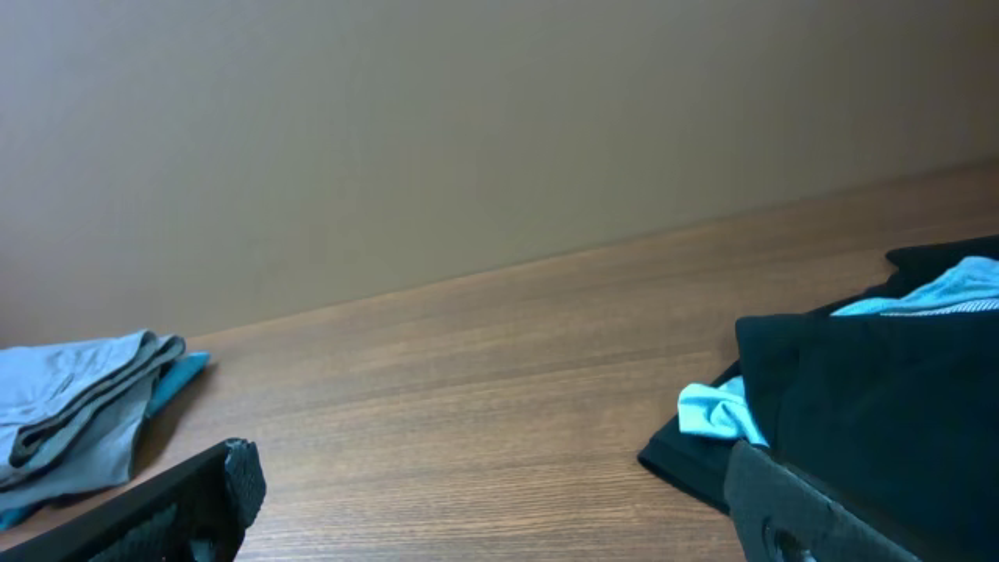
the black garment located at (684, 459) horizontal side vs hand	right
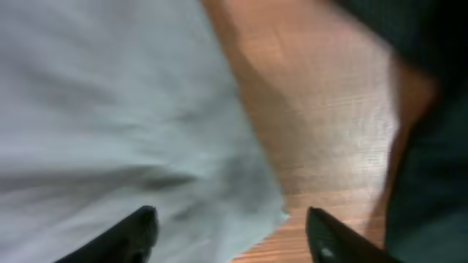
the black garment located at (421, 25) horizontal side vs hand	right
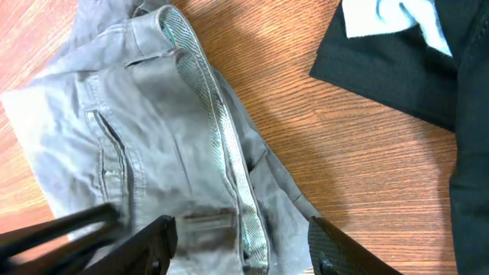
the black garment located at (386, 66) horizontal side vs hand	right
